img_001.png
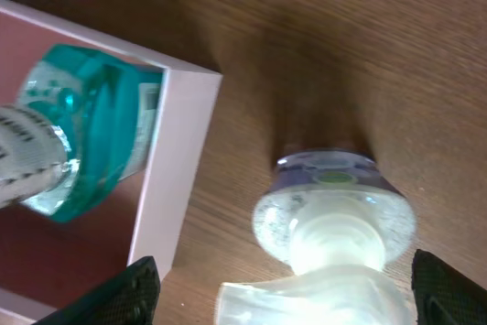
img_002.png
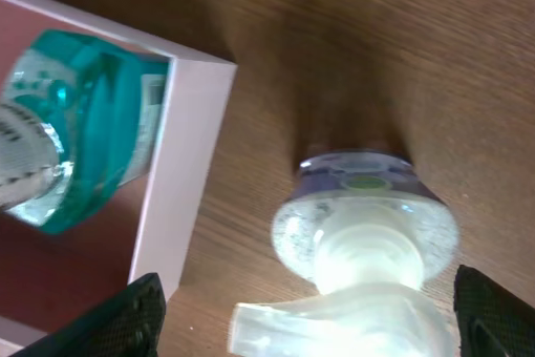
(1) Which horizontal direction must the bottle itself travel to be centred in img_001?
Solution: right
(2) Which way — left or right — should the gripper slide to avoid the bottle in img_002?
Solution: right
